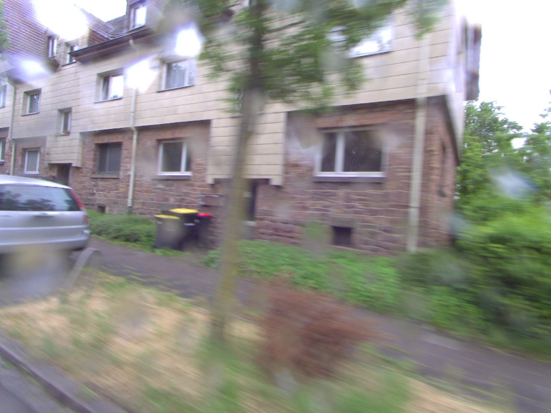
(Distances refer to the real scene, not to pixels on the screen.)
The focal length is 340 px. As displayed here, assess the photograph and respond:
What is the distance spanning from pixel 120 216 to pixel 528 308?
12.0 meters

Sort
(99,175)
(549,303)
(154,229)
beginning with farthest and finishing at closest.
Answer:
(99,175), (154,229), (549,303)

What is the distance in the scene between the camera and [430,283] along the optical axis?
19.1 ft

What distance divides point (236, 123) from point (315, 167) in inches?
228

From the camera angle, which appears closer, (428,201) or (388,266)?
(388,266)

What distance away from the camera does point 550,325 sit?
4375mm

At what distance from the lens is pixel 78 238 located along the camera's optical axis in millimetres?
5932

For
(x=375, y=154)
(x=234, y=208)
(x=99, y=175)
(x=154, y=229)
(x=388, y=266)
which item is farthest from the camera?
(x=99, y=175)

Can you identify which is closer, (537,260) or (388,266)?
(537,260)

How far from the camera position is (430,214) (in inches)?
279

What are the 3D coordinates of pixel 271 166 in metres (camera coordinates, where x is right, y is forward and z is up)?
(-0.10, 9.02, 1.02)

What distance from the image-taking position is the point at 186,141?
37.1 feet

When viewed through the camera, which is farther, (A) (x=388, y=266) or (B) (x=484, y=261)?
(A) (x=388, y=266)

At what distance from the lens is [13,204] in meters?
5.15

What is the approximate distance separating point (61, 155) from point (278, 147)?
35.1 ft

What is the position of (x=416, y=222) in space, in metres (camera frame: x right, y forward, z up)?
(3.01, 7.19, -0.32)

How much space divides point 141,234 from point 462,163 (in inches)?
487

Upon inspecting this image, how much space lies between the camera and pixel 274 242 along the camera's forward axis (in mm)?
8608

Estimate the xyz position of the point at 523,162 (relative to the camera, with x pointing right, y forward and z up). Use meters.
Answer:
(10.58, 14.45, 1.80)

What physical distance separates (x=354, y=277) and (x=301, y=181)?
133 inches

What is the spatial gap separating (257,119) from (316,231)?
5.57m

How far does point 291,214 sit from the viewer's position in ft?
28.8

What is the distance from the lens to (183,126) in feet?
36.4
